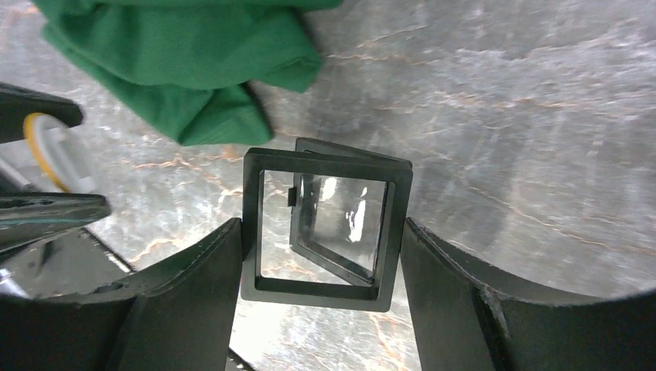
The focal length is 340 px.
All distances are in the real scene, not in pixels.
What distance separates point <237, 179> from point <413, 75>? ~12.9 cm
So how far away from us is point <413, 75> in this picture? ~17.2 cm
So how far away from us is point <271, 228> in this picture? ~22.0 cm
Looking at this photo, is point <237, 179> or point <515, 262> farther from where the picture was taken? point <237, 179>
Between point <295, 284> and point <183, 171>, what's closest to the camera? point <295, 284>
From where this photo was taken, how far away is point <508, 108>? ~15.8 cm
